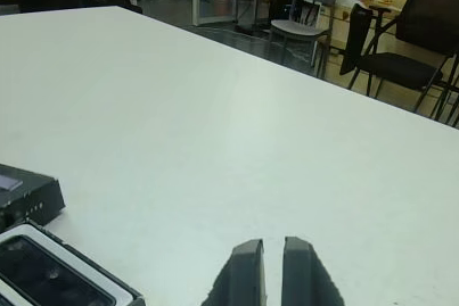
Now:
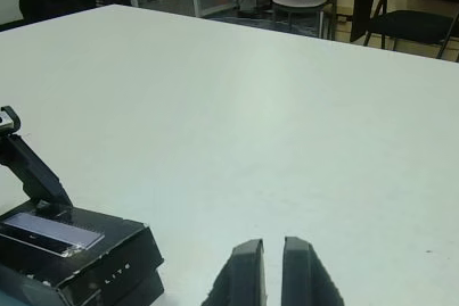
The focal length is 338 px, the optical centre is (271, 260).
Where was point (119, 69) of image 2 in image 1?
[116, 77]
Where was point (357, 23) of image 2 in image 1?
[348, 57]
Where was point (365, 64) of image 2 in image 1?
[350, 107]
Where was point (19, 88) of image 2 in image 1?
[11, 81]
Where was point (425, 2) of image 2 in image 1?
[412, 49]
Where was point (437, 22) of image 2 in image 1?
[421, 69]
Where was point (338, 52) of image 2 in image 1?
[327, 92]
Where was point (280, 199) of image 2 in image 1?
[265, 235]
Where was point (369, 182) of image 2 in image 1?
[348, 229]
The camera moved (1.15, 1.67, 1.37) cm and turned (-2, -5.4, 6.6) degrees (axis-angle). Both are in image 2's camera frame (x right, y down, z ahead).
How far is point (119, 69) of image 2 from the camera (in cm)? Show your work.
Same point in image 1: (116, 77)
Lens distortion: small
Corrected for the turn = (116, 77) rotated by (2, 5.4, -6.6) degrees = (131, 86)
Shift in y = 86 - 69 = 17 px
Pixels from centre = 86 - 260 = -174 px
Depth = (focal length * move down - pixels from centre * move ahead) / shift = (338 * 1.67 - (-174) * 1.37) / 17 = (564.46 - (-238.38)) / 17 = 802.84 / 17 = 47.2 cm
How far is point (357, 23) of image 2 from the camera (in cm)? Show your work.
Same point in image 1: (348, 57)
Lens distortion: small
Corrected for the turn = (348, 57) rotated by (2, 5.4, -6.6) degrees = (358, 26)
Shift in y = 26 - 23 = 3 px, too small to triangulate
Depth by eye ≈ 193.8 cm
